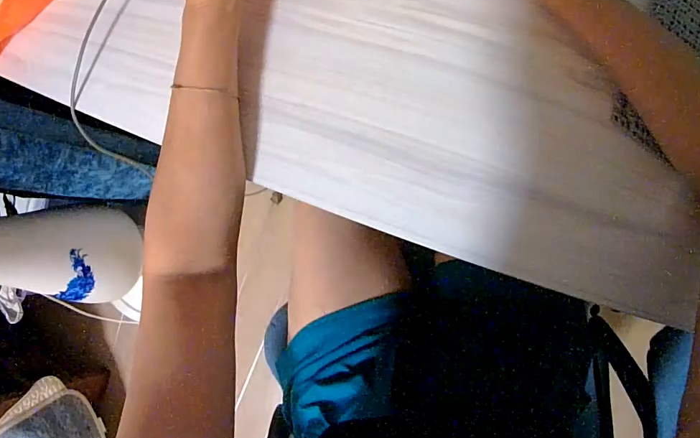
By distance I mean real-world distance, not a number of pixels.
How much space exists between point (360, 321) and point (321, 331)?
59mm

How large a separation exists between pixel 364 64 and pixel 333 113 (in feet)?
0.149

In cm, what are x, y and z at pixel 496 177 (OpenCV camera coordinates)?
(10.7, -2.8, 30.9)

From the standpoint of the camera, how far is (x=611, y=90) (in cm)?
28.5

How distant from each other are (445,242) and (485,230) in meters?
0.030

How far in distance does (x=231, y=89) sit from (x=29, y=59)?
374 millimetres

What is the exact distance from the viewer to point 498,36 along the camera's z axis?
30.9 cm

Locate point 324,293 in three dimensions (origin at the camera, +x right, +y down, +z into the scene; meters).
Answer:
(-0.032, 0.099, 0.577)

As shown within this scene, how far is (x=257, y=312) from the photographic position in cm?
118.4

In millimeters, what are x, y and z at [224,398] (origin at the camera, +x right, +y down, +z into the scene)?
(-83, 127, 279)

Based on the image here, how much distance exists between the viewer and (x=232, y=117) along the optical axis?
30.9 centimetres

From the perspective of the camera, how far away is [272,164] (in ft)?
1.110

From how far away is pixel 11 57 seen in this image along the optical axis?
1.408ft

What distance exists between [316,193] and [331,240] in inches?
9.90

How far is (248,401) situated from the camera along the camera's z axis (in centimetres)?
119.2

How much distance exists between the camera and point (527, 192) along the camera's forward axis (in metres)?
0.303

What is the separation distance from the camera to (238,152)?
1.038 feet
